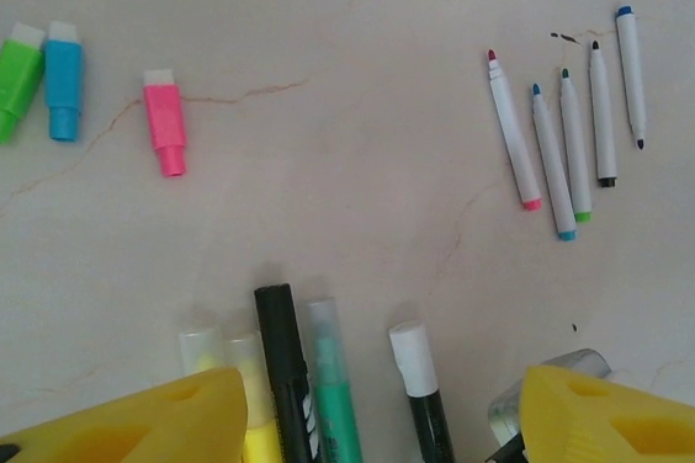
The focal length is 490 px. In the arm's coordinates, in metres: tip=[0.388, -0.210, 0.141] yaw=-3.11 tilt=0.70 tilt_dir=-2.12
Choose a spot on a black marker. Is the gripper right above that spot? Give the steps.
Black marker: at (298, 434)
Going straight down, the gripper lands at: (266, 329)
Offset right in the picture ≈ 0.014 m
Offset up in the picture ≈ -0.041 m
Picture right, in the arm's axes = (cos(yaw), sin(yaw)) = (cos(-3.11), sin(-3.11)) = (-1.000, -0.032)
Picture up, in the arm's axes = (-sin(yaw), cos(yaw)) = (0.032, -1.000)
Move = offset right × picture right + offset up × picture up = 0.014 × (-1.000, -0.032) + (-0.041) × (0.032, -1.000) = (-0.015, 0.041) m
New position = tip + move = (0.388, -0.210) + (-0.015, 0.041) = (0.373, -0.169) m
Length of the move = √((-0.015)² + 0.041²) = 0.044 m
Lined up (within 0.02 m)? 0.044 ≥ 0.02, so no
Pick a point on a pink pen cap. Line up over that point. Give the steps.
Pink pen cap: at (162, 94)
Going straight down, the gripper lands at: (266, 329)
Offset right in the picture ≈ -0.042 m
Offset up in the picture ≈ 0.091 m
Picture right, in the arm's axes = (cos(yaw), sin(yaw)) = (cos(-3.11), sin(-3.11)) = (-1.000, -0.032)
Picture up, in the arm's axes = (-sin(yaw), cos(yaw)) = (0.032, -1.000)
Move = offset right × picture right + offset up × picture up = -0.042 × (-1.000, -0.032) + 0.091 × (0.032, -1.000) = (0.045, -0.090) m
New position = tip + move = (0.388, -0.210) + (0.045, -0.090) = (0.433, -0.300) m
Length of the move = √(0.045² + (-0.090)²) = 0.101 m
Already lined up (within 0.02 m)? 0.101 ≥ 0.02, so no
